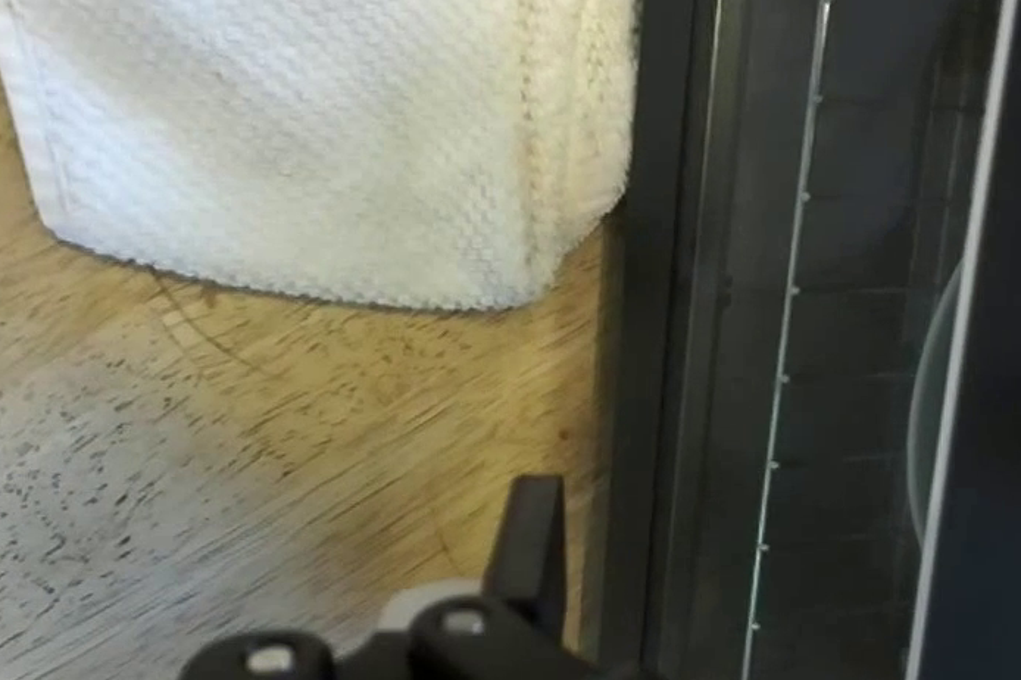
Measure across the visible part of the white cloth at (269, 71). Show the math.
Physical size ≈ 16.2 cm
Opposite edges: (0, 71), (633, 71)
Apparent size = 633 − 0 = 633 px
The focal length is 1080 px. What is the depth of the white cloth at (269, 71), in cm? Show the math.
Depth = focal length × physical size / apparent size = 1080 × 16.2 / 633 = 27.6 cm
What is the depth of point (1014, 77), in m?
0.17
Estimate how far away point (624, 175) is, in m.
0.33
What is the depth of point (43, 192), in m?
0.26
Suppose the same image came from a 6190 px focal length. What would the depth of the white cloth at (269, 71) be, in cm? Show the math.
Depth = focal length × physical size / apparent size = 6190 × 16.2 / 633 = 158.4 cm
